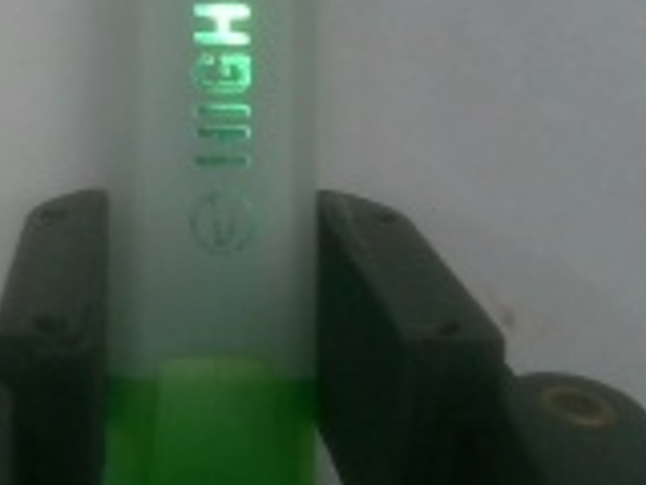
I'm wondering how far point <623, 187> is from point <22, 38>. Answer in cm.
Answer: 8.4
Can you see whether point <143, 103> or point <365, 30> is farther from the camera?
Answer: point <365, 30>
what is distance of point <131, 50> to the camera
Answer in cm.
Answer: 8.3
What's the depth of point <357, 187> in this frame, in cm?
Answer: 12.1
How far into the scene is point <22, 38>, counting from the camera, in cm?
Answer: 11.1
